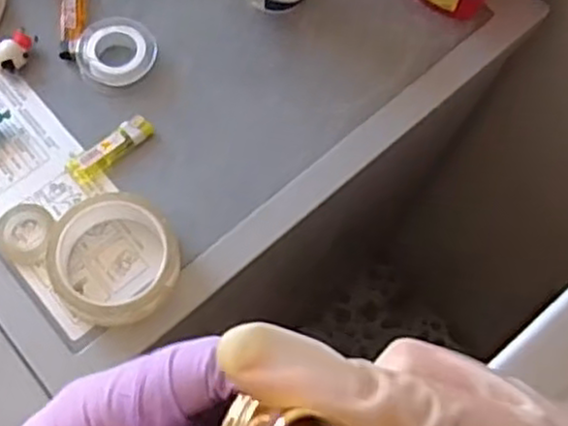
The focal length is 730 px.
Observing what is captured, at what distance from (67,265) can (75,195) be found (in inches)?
2.35

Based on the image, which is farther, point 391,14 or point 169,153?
point 391,14

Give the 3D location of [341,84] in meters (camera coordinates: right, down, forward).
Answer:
(0.049, -0.112, 0.642)

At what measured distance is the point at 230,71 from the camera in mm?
632

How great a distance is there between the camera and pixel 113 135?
1.923ft

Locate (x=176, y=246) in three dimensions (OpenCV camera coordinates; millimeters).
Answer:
(-80, 25, 546)

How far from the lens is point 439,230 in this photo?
3.501 feet

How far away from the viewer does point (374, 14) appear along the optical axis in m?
0.669

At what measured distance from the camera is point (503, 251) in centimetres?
99.9

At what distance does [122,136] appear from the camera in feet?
1.932

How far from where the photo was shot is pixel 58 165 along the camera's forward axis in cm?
58.4

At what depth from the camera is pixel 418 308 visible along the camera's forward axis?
1.358 m

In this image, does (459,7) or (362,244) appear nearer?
(459,7)

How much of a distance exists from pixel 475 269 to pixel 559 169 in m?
0.226

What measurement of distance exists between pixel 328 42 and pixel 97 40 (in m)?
0.204

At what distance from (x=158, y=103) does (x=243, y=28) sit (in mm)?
107

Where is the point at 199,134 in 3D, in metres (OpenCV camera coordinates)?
(-0.071, -0.066, 0.609)

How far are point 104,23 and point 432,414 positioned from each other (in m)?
0.536

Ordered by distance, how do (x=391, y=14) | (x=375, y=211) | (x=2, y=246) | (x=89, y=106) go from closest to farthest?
(x=2, y=246) → (x=89, y=106) → (x=391, y=14) → (x=375, y=211)

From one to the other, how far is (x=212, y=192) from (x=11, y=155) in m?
0.170

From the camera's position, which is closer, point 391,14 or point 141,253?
point 141,253

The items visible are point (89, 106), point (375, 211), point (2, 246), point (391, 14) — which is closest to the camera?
point (2, 246)

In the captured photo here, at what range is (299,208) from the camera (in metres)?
0.584
